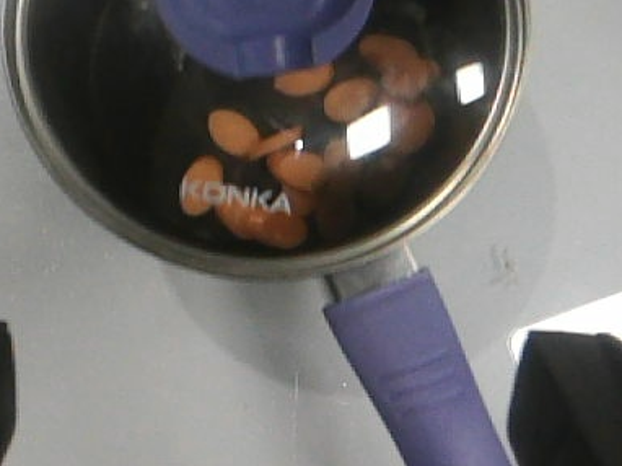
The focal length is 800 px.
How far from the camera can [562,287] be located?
34.9 centimetres

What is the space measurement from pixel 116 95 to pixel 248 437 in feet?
0.508

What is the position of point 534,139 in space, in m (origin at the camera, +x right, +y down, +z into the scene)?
(0.096, -0.041, 0.350)

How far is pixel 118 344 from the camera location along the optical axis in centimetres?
33.9

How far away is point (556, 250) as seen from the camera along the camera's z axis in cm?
34.9

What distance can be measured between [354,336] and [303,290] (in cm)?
8.0

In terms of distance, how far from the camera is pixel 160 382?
339 mm

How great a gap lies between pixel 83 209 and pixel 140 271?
90mm

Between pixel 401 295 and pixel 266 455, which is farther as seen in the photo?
pixel 266 455

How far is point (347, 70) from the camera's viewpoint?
13.43 inches

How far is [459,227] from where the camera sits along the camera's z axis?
347 mm

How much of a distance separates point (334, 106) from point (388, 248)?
0.096 m

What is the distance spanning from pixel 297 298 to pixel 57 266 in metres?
0.104

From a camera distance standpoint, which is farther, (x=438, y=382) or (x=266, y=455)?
(x=266, y=455)

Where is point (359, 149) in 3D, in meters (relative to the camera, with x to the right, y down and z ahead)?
(0.020, -0.035, 0.333)

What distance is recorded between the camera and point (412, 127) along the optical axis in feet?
1.097

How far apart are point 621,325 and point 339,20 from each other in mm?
208

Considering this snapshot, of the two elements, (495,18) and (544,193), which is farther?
(544,193)

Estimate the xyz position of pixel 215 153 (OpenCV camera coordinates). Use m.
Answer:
(-0.040, -0.033, 0.332)

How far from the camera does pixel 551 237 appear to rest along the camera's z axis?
34.9cm

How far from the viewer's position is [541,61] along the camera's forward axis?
35.2 centimetres
